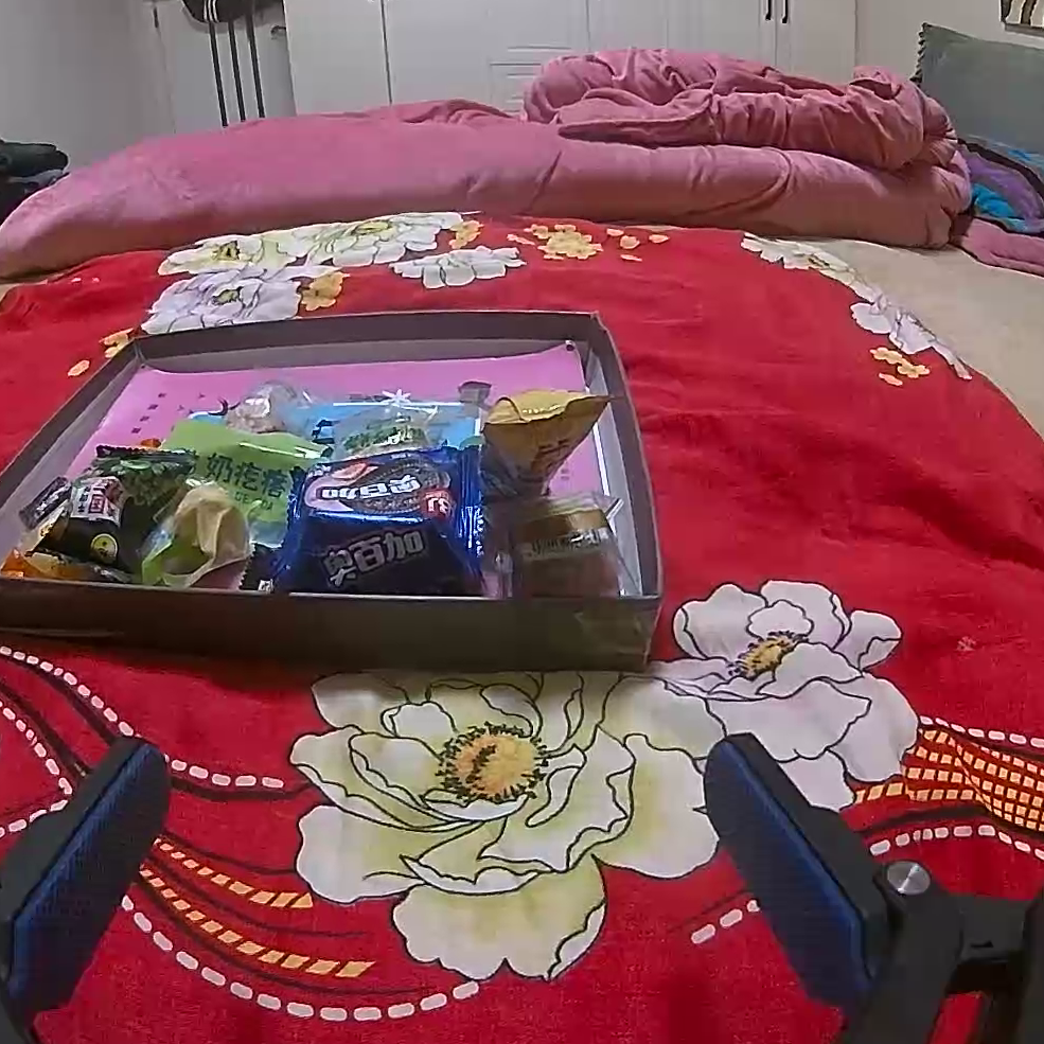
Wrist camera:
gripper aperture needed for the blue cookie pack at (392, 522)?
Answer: 6.3 cm.
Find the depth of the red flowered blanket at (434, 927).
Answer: 14.5 cm.
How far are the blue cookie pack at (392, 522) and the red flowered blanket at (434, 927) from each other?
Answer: 12.0 cm.
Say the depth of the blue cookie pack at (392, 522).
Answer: 20.3 cm.
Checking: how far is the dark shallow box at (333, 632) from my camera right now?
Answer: 20.9 cm.
